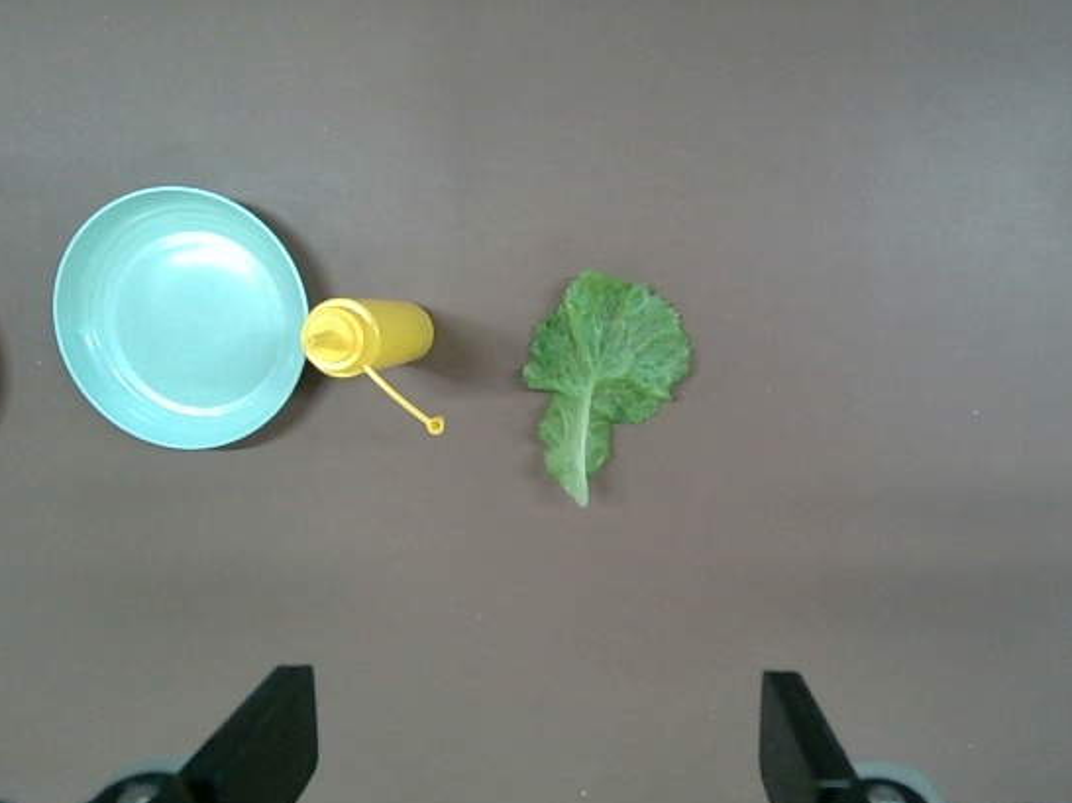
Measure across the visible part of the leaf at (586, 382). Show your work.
Actual size ≈ 14.2 cm
Edge pixels: (541, 439), (658, 294)
Apparent size = √((658 - 541)² + (439 - 294)²) = 186 px
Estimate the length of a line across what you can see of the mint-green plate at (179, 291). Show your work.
Actual size ≈ 20.0 cm
Edge pixels: (180, 187), (180, 448)
Apparent size = 448 - 187 = 261 px
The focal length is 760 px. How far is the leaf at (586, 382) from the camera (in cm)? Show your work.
Distance = focal length · actual size / apparent size = 760 · 14.2 / 186 = 58.0 cm
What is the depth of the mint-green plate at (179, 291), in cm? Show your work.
Distance = focal length · actual size / apparent size = 760 · 20.0 / 261 = 58.2 cm
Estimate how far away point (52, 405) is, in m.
0.613
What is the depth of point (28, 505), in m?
0.626
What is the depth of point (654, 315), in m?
0.575
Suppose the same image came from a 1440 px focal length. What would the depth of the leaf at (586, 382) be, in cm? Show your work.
Distance = focal length · actual size / apparent size = 1440 · 14.2 / 186 = 109.9 cm
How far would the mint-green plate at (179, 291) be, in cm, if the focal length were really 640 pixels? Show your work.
Distance = focal length · actual size / apparent size = 640 · 20.0 / 261 = 49.0 cm
